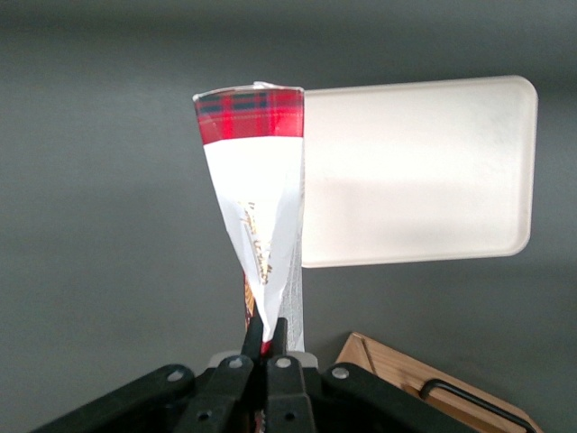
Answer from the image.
depth reading for the box at (257, 199) = 14 cm.
distance from camera to the point at (453, 140) = 52 cm.
depth of the point at (295, 284) = 17 cm.
the box at (257, 199) → the point at (295, 284) length = 5 cm.
the point at (253, 270)/the point at (450, 32) farther from lens = The point at (450, 32).
real distance the point at (152, 98) to the point at (253, 270) = 47 cm.
range to the point at (417, 131) = 52 cm.
depth at the point at (50, 54) = 51 cm.
